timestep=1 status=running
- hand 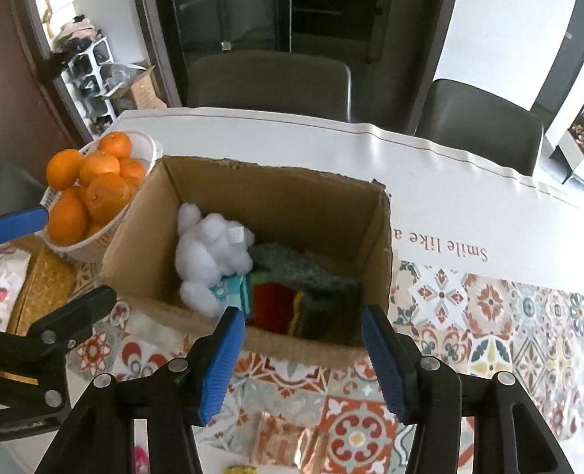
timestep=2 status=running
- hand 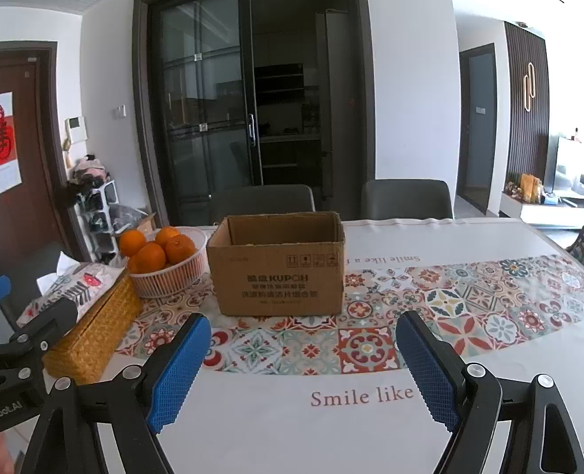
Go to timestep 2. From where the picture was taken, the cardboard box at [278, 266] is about 44 centimeters away.
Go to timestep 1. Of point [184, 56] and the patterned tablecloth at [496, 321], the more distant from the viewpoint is point [184, 56].
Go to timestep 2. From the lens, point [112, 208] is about 169 centimeters away.
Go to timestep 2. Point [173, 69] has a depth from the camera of 148 centimeters.
